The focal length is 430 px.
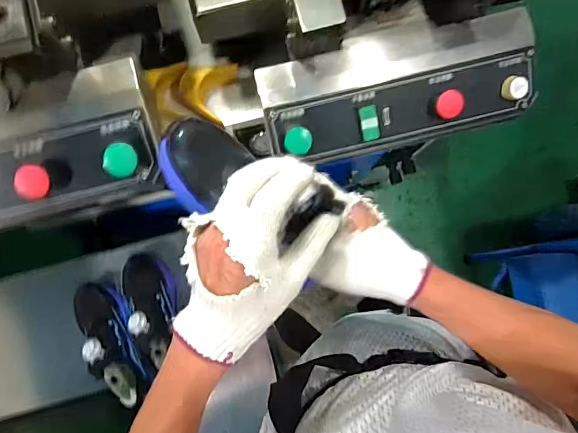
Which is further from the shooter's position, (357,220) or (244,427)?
(244,427)

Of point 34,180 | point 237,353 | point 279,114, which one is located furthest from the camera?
point 279,114

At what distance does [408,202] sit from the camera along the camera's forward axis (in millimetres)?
1466

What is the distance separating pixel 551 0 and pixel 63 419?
223.8 centimetres

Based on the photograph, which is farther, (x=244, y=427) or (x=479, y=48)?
(x=244, y=427)

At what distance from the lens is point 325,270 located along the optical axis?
1.278ft

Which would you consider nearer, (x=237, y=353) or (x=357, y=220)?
(x=237, y=353)

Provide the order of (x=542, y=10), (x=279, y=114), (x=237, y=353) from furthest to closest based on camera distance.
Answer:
(x=542, y=10)
(x=279, y=114)
(x=237, y=353)

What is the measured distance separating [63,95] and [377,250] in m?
0.419

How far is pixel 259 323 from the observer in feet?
1.102

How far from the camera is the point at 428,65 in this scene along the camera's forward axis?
0.677m

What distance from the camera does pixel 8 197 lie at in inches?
21.90

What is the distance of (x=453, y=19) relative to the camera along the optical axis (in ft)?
2.114

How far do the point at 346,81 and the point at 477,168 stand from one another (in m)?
0.873

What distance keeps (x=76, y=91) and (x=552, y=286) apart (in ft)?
4.250

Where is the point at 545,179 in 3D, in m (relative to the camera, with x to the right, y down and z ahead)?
(0.874, -0.128, 1.497)

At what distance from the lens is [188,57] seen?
79.0 centimetres

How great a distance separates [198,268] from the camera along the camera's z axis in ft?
1.127

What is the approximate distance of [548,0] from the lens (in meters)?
1.813

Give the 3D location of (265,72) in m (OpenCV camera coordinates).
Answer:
(-0.036, -0.214, 0.636)

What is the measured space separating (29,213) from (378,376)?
50.7cm

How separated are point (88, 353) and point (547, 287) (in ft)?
3.975

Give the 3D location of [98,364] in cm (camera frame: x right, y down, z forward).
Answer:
(-29.0, 22.7, 64.2)
